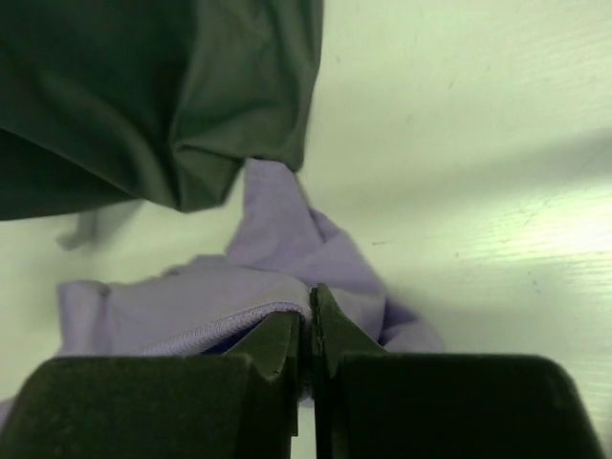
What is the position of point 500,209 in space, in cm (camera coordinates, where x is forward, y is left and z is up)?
(22.1, -11.2, 1.3)

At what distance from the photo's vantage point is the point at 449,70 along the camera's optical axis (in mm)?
244

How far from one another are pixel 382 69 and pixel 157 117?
0.209m

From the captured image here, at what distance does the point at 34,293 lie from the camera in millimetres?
517

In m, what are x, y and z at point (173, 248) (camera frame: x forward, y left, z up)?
(0.371, 0.135, -0.016)

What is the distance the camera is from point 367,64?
27.5 centimetres

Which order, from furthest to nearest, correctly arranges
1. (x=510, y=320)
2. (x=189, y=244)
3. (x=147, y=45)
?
1. (x=189, y=244)
2. (x=147, y=45)
3. (x=510, y=320)

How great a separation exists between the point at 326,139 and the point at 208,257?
5.91 inches

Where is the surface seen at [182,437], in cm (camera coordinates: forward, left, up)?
(3.0, 1.0, -1.7)

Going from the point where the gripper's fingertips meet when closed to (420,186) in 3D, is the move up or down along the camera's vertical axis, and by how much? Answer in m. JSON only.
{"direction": "up", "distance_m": 0.053}

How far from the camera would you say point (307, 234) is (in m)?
0.280

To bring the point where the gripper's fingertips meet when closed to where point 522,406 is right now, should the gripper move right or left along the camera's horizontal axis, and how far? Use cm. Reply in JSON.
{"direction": "right", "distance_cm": 2.0}

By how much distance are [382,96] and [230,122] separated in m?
0.123

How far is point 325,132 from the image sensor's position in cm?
28.9

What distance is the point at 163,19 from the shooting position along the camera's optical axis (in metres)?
0.310

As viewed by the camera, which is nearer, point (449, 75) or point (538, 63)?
point (538, 63)

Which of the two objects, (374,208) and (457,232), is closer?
(457,232)

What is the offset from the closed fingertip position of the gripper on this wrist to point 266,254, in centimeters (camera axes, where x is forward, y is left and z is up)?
(14.0, 3.2, 0.6)

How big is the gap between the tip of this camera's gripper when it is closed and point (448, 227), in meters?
0.127

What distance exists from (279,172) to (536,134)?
0.581 feet

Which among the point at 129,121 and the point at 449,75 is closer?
the point at 449,75

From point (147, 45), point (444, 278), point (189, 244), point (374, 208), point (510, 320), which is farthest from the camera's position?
point (189, 244)

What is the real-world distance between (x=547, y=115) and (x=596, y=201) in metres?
0.055

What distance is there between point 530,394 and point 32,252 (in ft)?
2.143

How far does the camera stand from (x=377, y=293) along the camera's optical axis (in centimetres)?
25.0

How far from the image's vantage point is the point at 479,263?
0.224 meters

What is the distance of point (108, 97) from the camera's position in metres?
0.302
